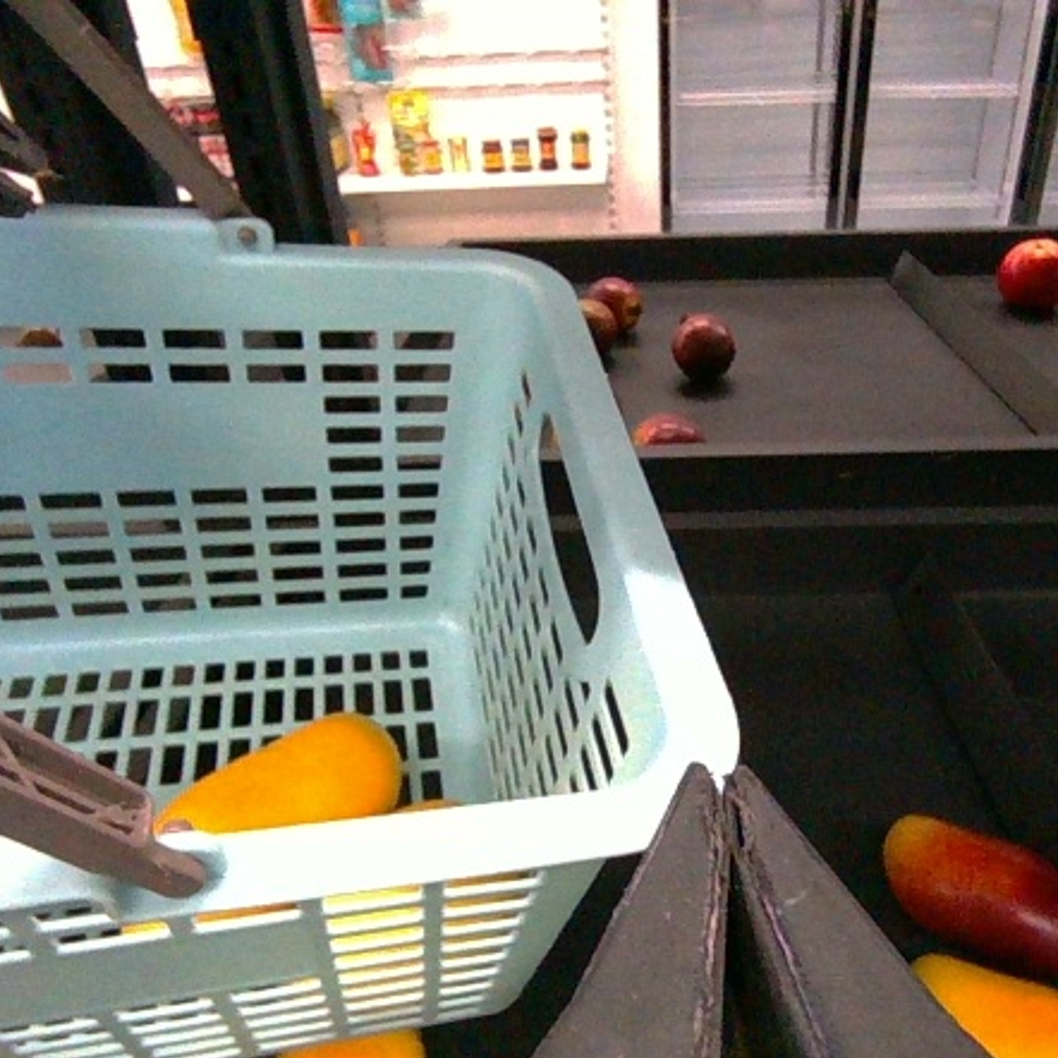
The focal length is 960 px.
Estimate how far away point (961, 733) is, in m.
0.663
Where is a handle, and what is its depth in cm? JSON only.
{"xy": [56, 800], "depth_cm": 16.8}
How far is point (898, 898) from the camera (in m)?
0.546
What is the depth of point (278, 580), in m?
0.470
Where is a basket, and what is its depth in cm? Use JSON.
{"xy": [195, 527], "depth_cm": 43.5}
